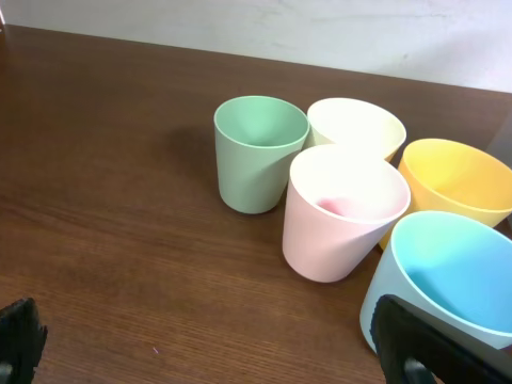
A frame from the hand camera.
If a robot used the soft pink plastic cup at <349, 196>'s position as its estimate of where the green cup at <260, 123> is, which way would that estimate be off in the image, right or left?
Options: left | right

right

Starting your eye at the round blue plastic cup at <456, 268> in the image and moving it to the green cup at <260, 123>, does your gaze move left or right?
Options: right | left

left

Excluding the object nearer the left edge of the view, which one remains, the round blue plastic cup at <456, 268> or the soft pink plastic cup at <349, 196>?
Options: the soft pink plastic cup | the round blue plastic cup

the round blue plastic cup

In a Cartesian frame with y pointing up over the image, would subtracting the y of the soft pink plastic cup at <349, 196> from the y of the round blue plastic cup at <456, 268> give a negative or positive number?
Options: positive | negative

negative

